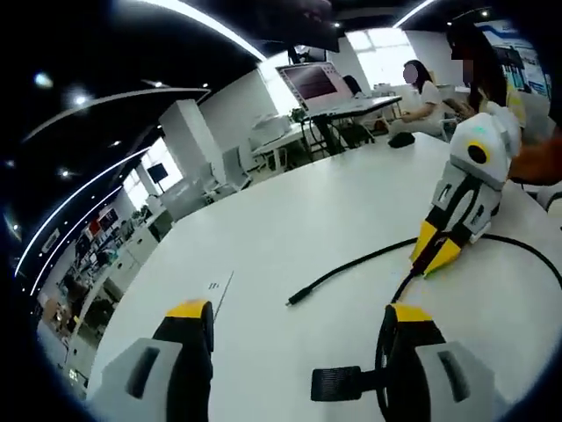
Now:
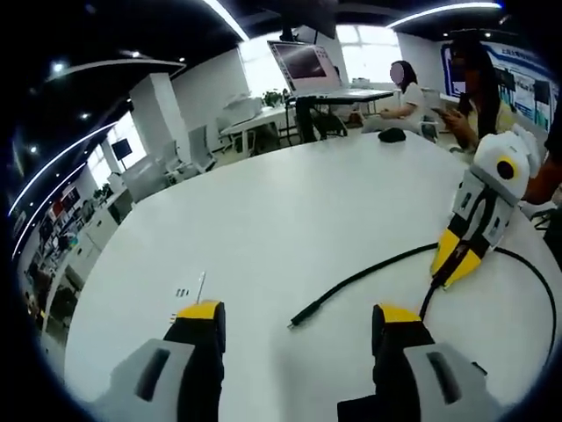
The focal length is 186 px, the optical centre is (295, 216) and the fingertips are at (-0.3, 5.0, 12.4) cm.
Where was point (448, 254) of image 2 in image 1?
[425, 244]
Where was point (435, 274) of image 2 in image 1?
[414, 263]
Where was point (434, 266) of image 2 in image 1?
[413, 256]
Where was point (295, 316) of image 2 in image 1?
[292, 297]
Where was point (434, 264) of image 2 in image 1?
[413, 254]
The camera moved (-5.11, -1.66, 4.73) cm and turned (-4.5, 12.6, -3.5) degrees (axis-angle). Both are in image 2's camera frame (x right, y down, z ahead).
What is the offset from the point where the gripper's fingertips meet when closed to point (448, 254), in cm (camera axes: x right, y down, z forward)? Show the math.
Match in image 1: (425, 244)
Lens distortion: too large to triangulate
Depth by eye ~ 13.9 cm
Right of the camera ~ 15.5 cm
Down from the camera ~ 3.9 cm
Offset = (right, down, depth) - fingertips = (15.5, 3.9, 13.9) - (-0.3, 5.0, 12.4) = (15.8, -1.1, 1.5) cm
Between the fingers? no
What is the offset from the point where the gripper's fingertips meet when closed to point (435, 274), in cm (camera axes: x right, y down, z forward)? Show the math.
Match in image 1: (414, 263)
Lens distortion: too large to triangulate
Depth by eye ~ 14.6 cm
Right of the camera ~ 14.6 cm
Down from the camera ~ 6.1 cm
Offset = (right, down, depth) - fingertips = (14.6, 6.1, 14.6) - (-0.3, 5.0, 12.4) = (14.9, 1.1, 2.2) cm
Between the fingers? no
